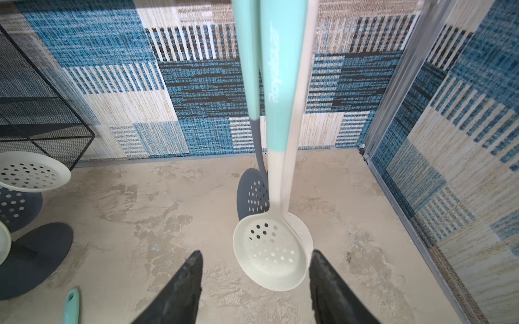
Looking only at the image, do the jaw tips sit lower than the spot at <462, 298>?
No.

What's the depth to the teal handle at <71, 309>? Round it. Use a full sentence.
From the lens, the teal handle at <71, 309> is about 31 centimetres away.

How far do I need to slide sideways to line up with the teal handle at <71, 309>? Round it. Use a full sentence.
The horizontal offset in the image from the tool tip to the teal handle at <71, 309> is 32 centimetres to the left.

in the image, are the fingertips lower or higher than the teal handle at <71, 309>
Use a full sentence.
In the image, the fingertips appear higher than the teal handle at <71, 309>.

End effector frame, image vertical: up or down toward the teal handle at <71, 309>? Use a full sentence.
Pointing the TCP at the teal handle at <71, 309> means moving it in the image down.

